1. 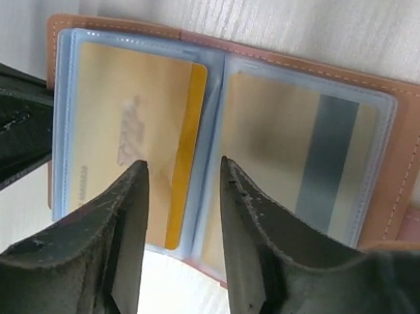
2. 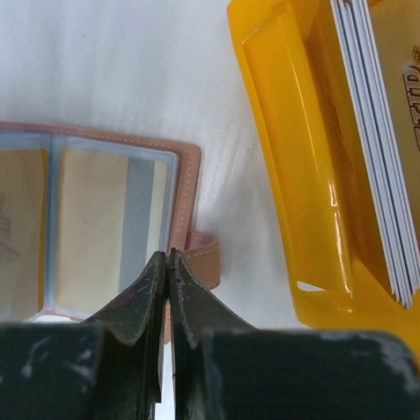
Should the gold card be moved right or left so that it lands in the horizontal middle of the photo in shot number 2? Left.
